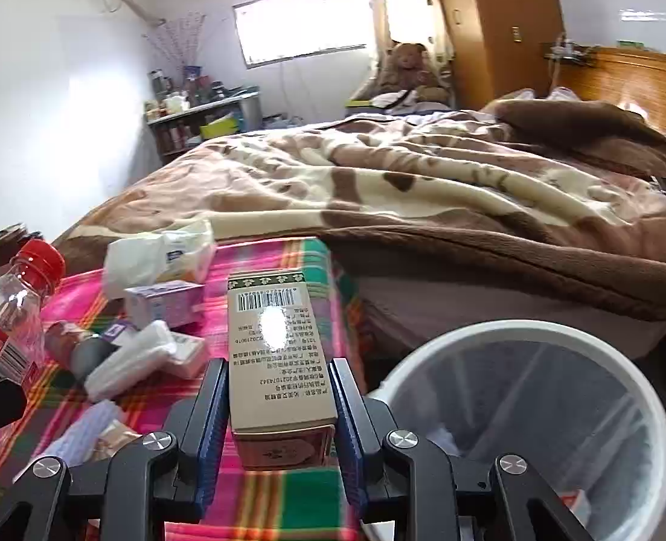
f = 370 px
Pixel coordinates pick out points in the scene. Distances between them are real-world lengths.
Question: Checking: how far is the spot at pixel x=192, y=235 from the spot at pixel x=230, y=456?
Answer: A straight line from the spot at pixel x=192, y=235 to the spot at pixel x=230, y=456 would be 0.30 metres long.

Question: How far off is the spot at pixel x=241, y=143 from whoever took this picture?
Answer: The spot at pixel x=241, y=143 appears at a camera distance of 1.49 metres.

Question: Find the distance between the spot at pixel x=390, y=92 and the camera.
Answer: The distance between the lens and the spot at pixel x=390, y=92 is 2.32 metres.

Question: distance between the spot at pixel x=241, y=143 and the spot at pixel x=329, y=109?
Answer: distance from the spot at pixel x=241, y=143 to the spot at pixel x=329, y=109 is roughly 1.28 metres

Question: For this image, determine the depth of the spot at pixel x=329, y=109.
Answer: The spot at pixel x=329, y=109 appears at a camera distance of 2.54 metres.

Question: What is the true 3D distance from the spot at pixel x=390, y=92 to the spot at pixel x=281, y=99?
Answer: The distance of the spot at pixel x=390, y=92 from the spot at pixel x=281, y=99 is about 0.80 metres.

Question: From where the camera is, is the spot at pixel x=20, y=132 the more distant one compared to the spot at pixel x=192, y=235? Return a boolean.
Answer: True

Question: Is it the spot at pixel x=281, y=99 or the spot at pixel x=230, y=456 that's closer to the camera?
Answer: Measured from the camera, the closer of the spot at pixel x=281, y=99 and the spot at pixel x=230, y=456 is the spot at pixel x=230, y=456.

